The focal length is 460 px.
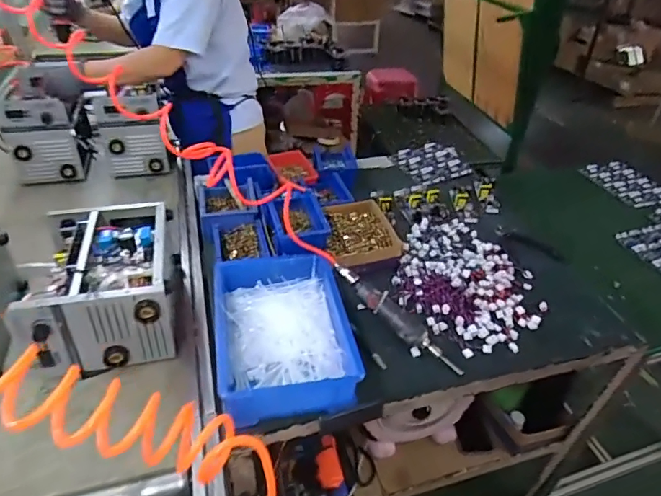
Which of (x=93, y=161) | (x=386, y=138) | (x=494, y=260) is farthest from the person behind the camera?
(x=386, y=138)

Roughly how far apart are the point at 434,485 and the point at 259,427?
19.89 inches

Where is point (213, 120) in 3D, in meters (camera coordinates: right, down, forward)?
(-0.333, -0.362, 1.304)

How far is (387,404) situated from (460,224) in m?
0.522

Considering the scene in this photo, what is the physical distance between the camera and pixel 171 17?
1167 mm

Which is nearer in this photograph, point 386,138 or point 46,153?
point 46,153

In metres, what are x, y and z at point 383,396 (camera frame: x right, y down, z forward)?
(0.084, 0.236, 0.728)

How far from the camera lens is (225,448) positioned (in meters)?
0.471

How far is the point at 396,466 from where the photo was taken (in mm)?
1021

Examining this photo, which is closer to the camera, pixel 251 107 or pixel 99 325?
pixel 99 325

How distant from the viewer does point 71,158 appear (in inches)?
48.59

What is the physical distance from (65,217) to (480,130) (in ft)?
7.054

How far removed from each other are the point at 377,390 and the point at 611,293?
0.635 m

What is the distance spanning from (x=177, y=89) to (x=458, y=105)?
1.787 metres

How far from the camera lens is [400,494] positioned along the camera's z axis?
3.258ft

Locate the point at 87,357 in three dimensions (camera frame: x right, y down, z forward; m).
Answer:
(-0.384, 0.174, 0.723)

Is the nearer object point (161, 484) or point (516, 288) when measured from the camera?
point (161, 484)

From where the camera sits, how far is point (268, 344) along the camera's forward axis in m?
0.763

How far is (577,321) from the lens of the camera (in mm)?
851

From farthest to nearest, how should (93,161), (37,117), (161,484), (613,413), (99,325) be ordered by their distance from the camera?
(613,413)
(93,161)
(37,117)
(99,325)
(161,484)

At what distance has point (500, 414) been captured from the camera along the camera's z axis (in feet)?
3.462

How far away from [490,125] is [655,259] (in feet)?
4.761

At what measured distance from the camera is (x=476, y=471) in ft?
3.372
